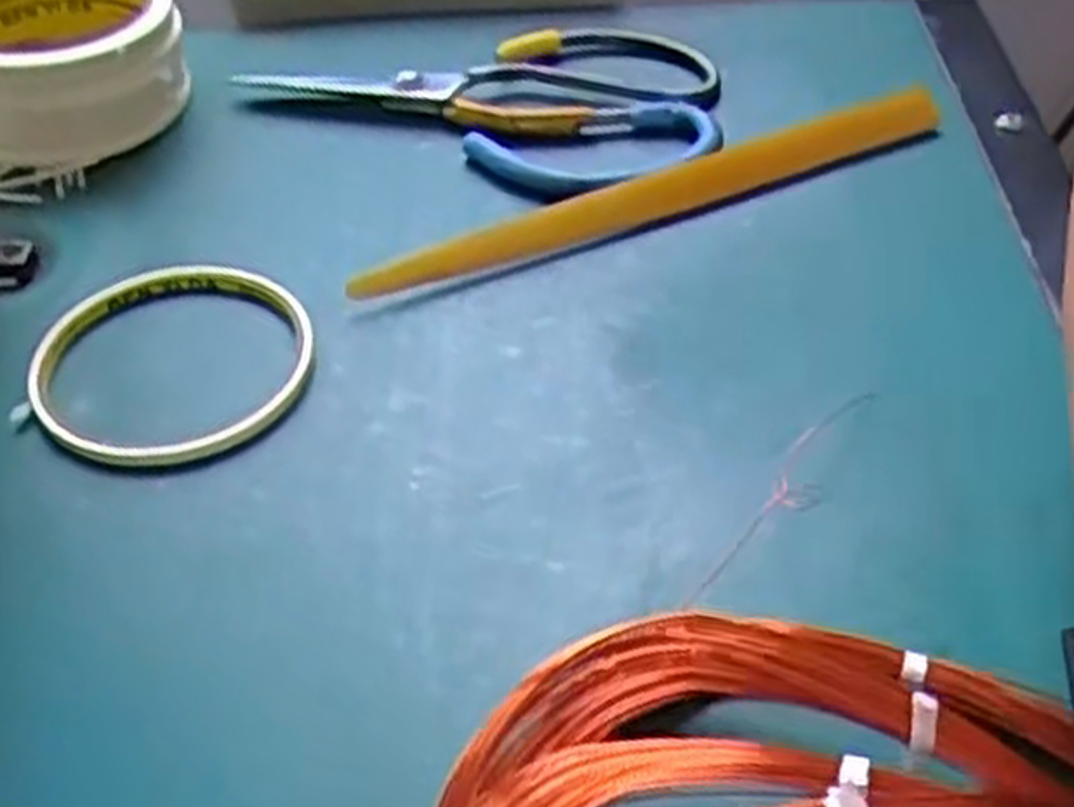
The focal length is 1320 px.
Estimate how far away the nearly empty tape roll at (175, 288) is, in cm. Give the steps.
Endpoints: (28, 367), (314, 367)
Physical size ~ 8.8 cm
Size in pixels = 314 - 28 = 286 px
Depth = focal length * physical size / size in pixels = 1320 * 8.8 / 286 = 40.6 cm
